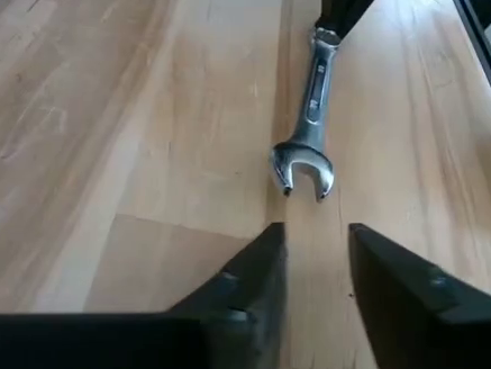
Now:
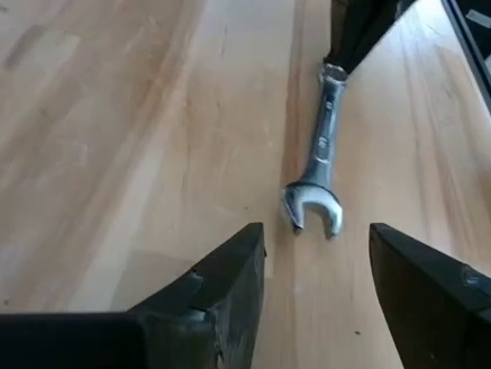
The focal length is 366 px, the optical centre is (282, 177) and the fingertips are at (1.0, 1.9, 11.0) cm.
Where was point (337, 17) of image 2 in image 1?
out of view
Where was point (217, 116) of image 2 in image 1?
[204, 80]
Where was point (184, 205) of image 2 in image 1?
[171, 170]
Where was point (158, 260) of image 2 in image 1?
[145, 225]
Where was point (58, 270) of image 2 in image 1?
[40, 235]
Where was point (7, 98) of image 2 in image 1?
out of view
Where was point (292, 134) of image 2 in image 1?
[283, 97]
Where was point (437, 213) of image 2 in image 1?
[433, 176]
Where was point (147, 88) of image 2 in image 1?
[131, 53]
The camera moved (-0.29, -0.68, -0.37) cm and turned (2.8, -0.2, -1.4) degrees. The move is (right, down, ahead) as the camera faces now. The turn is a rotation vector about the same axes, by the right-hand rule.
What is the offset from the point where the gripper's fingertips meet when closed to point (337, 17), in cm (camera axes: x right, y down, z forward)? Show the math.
Match in image 1: out of view, so can't triangulate
Depth by eye ~ 17.2 cm
Right of the camera = (x - centre x) * depth / focal length = (337 - 282) * 17.2 / 366 = 2.6 cm
Down from the camera = (y - centre y) * depth / focal length = (17 - 177) * 17.2 / 366 = -7.5 cm
Offset = (right, down, depth) - fingertips = (2.6, -7.5, 17.2) - (1.0, 1.9, 11.0) = (1.6, -9.4, 6.2) cm
Between the fingers? no
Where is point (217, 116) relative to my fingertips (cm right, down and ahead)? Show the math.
Match in image 1: (204, 80)
Lens distortion: small
Corrected for the turn = (204, 80) rotated by (-2.8, 0.2, 1.4) degrees = (208, 97)
Disparity in y = 97 - 116 = -19 px
Pixels from centre = 97 - 177 = -80 px
Depth = (focal length * move down - pixels from centre * move ahead) / disparity = (366 * (-0.68) - (-80) * (-0.37)) / (-19) = (-248.88 - 29.6) / (-19) = -278.48 / (-19) = 14.7 cm
Right of the camera = (x - centre x) * depth / focal length = (217 - 282) * 14.7 / 366 = -2.6 cm
Down from the camera = (y - centre y) * depth / focal length = (116 - 177) * 14.7 / 366 = -2.4 cm
Offset = (right, down, depth) - fingertips = (-2.6, -2.4, 14.7) - (1.0, 1.9, 11.0) = (-3.6, -4.3, 3.7) cm
Between the fingers? no
